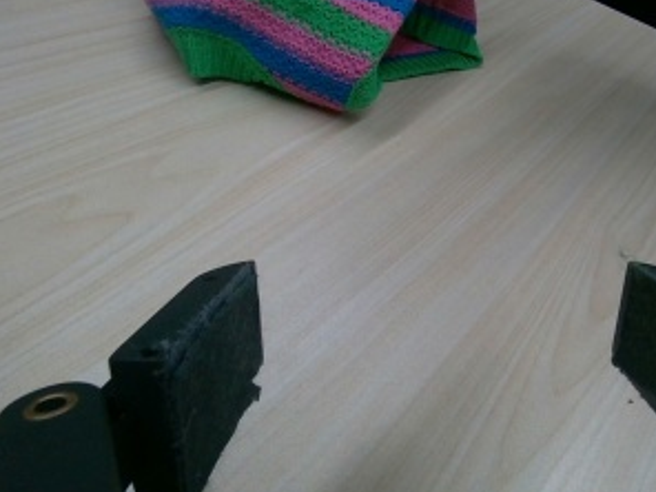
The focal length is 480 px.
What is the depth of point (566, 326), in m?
0.195
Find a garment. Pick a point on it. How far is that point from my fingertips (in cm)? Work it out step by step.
Where the fingertips would meet: at (437, 291), depth ~ 11.4 cm
Garment: at (315, 38), depth ~ 23.4 cm
Forward = object depth - fingertip depth = 23.4 - 11.4 = 12.0 cm
Right of the fingertips ~ -4.9 cm
Down from the fingertips ~ -11.5 cm
Distance = sqrt(forward**2 + right**2 + down**2) = sqrt(12.0**2 + (-4.9)**2 + (-11.5)**2) = 17.3 cm
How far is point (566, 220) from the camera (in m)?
0.237
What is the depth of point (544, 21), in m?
0.391
